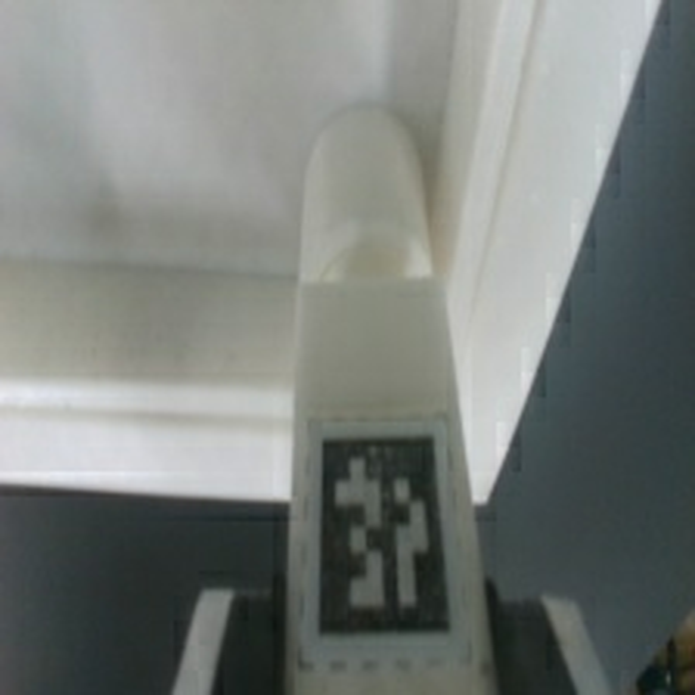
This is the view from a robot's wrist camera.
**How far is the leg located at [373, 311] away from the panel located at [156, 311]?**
77 mm

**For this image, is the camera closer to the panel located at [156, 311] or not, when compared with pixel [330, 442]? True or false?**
false

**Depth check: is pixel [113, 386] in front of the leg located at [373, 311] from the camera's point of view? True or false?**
false

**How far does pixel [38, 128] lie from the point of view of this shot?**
123 mm

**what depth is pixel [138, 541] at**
218 mm

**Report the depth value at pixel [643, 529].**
227 mm

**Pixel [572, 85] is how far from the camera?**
95 mm

